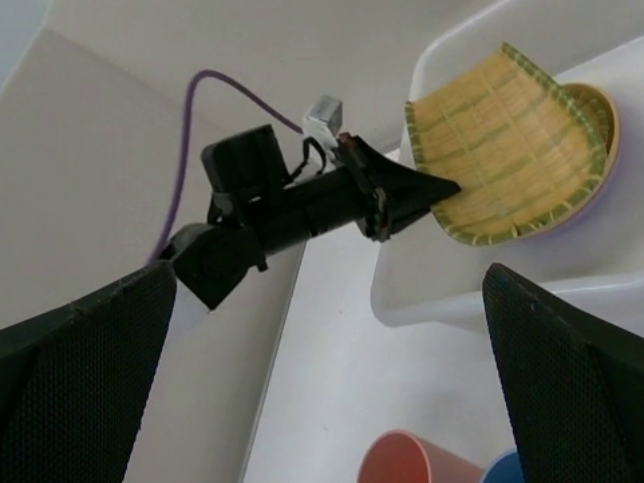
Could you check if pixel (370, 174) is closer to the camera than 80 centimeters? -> Yes
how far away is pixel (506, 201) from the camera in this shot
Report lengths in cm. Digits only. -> 49.8
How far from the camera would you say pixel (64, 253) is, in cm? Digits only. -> 81.2
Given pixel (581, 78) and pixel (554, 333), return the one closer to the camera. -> pixel (554, 333)
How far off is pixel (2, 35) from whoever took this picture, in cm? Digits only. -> 91.0
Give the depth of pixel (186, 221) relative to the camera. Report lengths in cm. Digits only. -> 93.2
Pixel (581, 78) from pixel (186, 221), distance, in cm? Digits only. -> 65.9
